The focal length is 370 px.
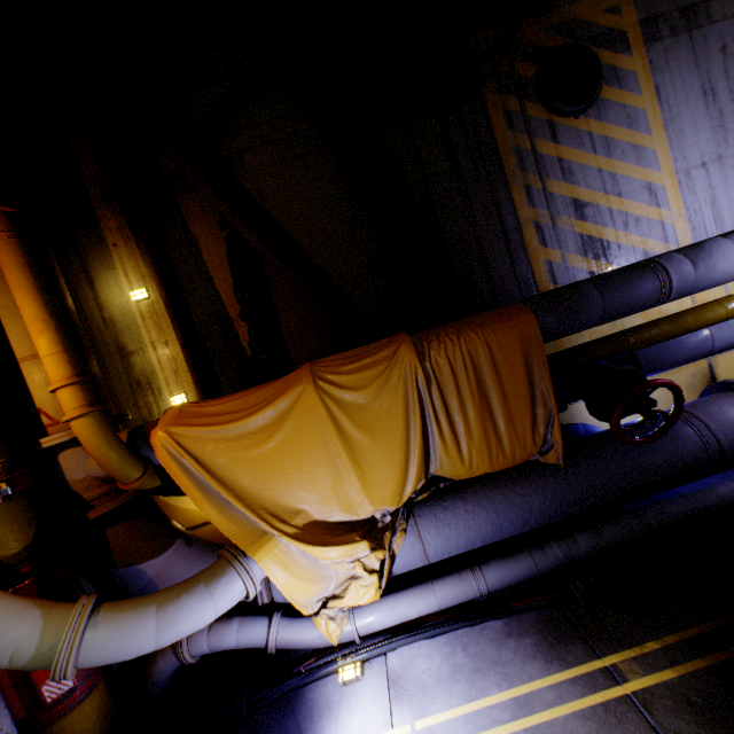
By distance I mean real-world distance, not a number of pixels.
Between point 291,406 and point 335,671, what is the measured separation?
7.34 feet

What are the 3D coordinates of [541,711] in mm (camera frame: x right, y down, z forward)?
(1102, 2172, 2312)

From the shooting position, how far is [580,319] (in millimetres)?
3529

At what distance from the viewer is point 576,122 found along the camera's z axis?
4.56m

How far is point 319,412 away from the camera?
11.1 ft

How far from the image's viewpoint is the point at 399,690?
8.98 ft

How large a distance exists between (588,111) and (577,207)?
1.15 metres

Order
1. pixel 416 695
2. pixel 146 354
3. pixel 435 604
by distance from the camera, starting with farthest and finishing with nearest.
pixel 146 354
pixel 435 604
pixel 416 695

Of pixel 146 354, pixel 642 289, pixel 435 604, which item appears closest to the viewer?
pixel 435 604

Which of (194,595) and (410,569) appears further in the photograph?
(410,569)

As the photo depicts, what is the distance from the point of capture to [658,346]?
13.4 ft

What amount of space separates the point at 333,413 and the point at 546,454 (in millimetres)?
2160

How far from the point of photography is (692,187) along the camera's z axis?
468 cm

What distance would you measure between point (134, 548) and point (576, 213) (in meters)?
6.23

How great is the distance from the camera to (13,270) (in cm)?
295

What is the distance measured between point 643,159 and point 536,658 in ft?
18.4

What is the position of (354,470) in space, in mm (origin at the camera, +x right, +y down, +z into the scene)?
(-112, 968, 3424)

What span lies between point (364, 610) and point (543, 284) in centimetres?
419

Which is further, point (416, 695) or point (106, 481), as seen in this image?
point (106, 481)

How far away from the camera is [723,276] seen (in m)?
3.58

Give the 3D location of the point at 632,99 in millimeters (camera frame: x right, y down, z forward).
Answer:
(3304, -3332, 4566)

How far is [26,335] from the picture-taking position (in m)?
3.33
